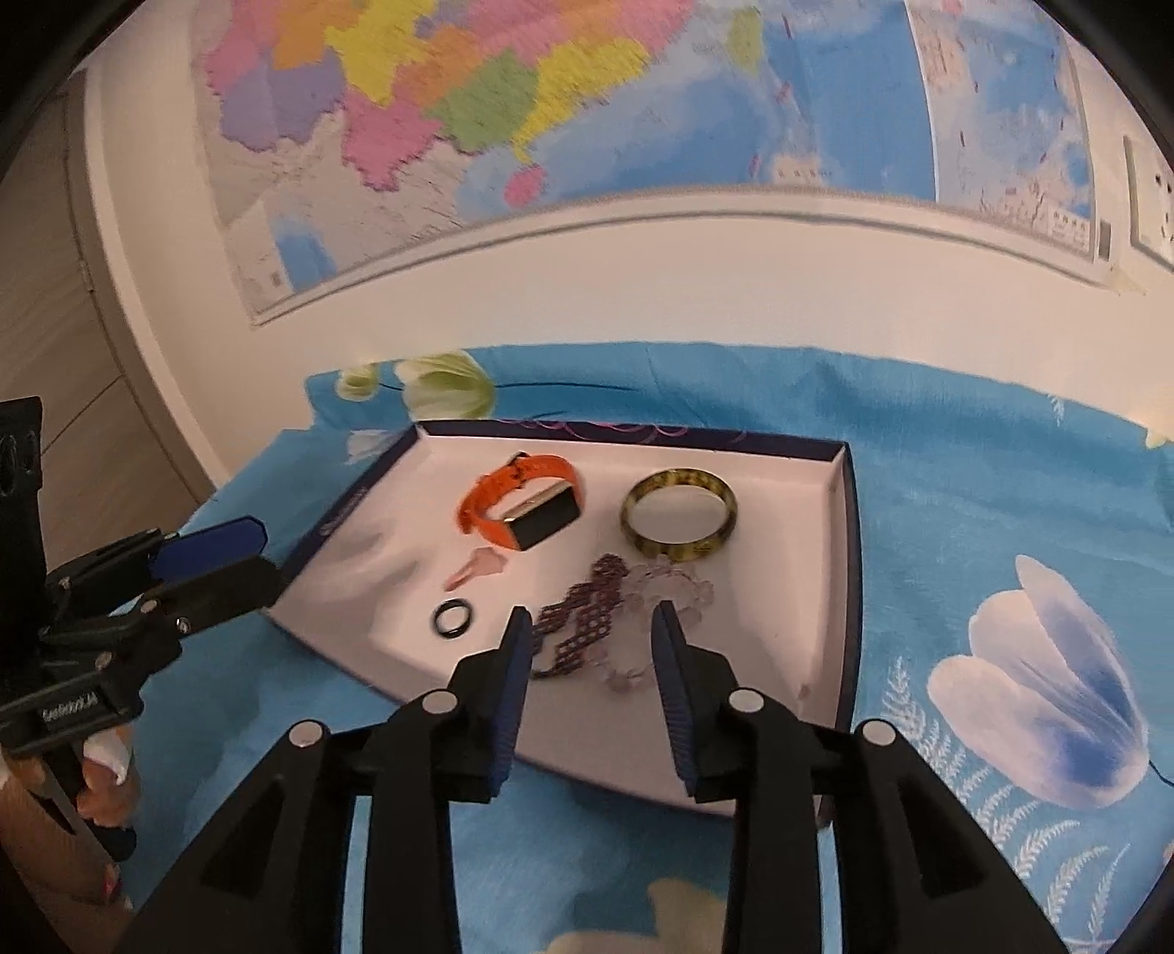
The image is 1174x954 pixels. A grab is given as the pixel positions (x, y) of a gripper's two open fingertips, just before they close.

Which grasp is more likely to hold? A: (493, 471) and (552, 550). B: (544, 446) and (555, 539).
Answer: A

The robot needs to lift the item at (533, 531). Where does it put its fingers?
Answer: [[448, 537], [591, 478]]

